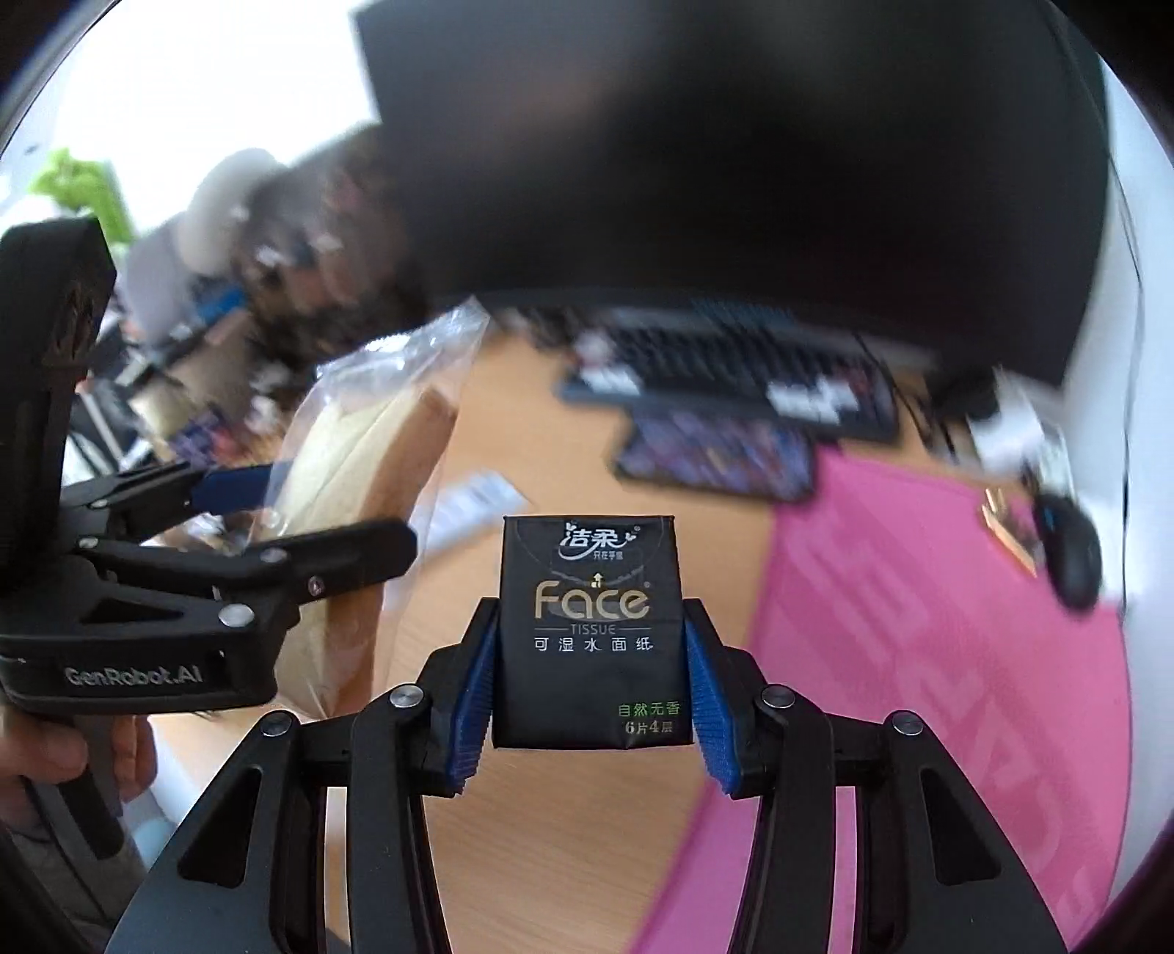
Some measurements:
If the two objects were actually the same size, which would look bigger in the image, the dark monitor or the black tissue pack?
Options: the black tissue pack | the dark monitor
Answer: the black tissue pack
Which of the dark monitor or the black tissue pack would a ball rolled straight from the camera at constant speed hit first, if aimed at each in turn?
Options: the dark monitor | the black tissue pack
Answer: the black tissue pack
